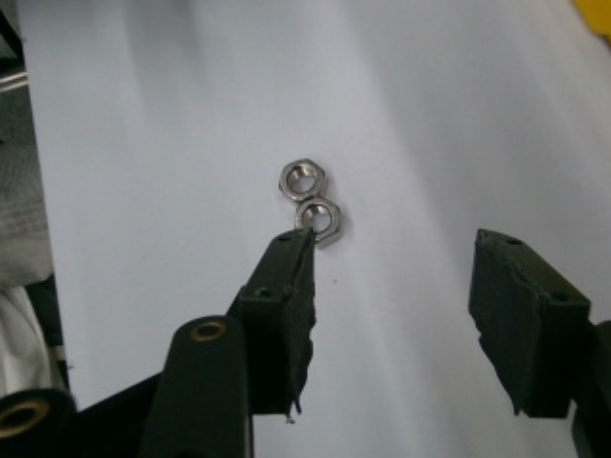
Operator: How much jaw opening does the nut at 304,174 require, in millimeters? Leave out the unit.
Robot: 22
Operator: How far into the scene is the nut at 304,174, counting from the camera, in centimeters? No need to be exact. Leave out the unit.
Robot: 21
